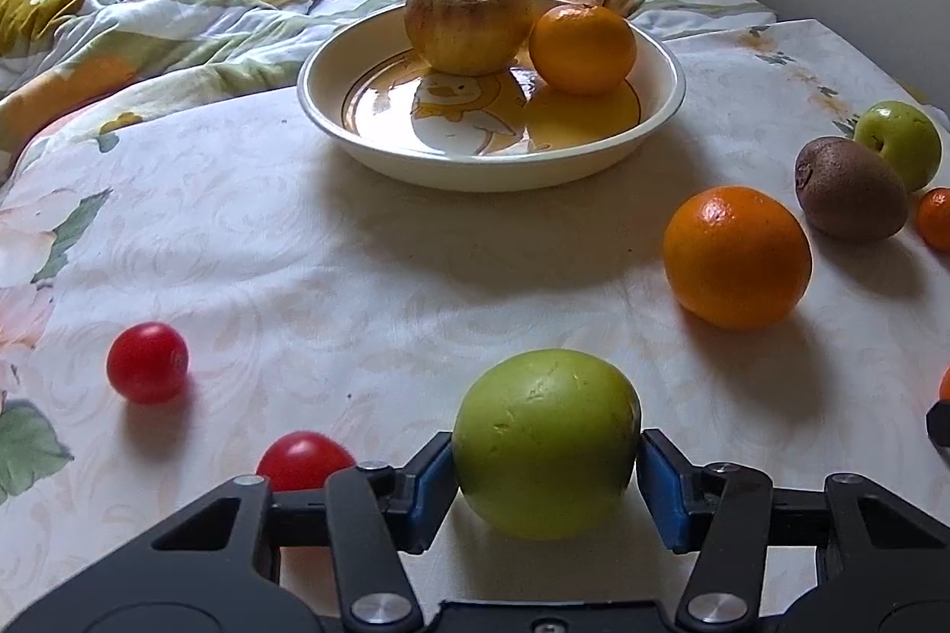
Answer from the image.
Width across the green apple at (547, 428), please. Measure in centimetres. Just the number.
4.3
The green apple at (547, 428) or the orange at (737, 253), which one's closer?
green apple
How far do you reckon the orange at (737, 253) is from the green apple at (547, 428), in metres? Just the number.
0.102
